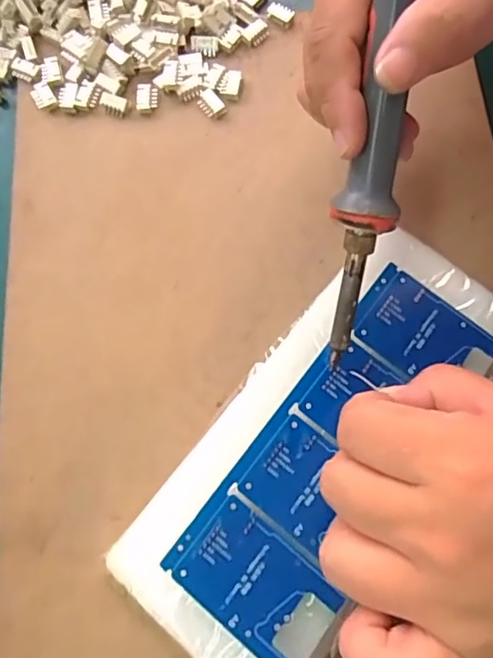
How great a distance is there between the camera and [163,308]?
0.287 m

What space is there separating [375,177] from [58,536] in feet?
0.691

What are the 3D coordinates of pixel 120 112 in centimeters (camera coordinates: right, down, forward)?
(-7.0, -12.2, 30.4)

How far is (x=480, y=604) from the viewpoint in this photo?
17.2cm

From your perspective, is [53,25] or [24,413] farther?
[53,25]

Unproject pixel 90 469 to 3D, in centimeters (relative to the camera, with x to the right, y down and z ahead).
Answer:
(-7.0, 6.2, 27.8)

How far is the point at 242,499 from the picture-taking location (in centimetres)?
24.8

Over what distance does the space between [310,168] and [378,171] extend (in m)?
0.099

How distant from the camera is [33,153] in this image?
0.305 metres

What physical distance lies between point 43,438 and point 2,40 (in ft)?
0.722

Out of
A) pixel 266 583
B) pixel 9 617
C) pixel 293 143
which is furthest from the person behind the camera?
pixel 293 143

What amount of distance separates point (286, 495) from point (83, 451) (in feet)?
0.322

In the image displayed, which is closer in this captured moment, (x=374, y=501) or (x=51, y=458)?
(x=374, y=501)

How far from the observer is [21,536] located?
10.84 inches

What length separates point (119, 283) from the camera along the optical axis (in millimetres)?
291

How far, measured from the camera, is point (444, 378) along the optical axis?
0.215 m

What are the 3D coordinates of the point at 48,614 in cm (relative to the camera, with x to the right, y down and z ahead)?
(-8.3, 11.9, 27.0)

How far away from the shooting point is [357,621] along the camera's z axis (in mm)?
192

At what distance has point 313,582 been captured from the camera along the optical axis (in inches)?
9.44

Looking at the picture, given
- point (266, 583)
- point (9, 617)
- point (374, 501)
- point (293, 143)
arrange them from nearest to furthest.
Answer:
point (374, 501)
point (266, 583)
point (9, 617)
point (293, 143)

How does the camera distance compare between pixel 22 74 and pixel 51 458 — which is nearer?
pixel 51 458

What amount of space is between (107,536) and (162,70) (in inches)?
9.38

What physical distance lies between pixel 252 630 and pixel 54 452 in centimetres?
11.7
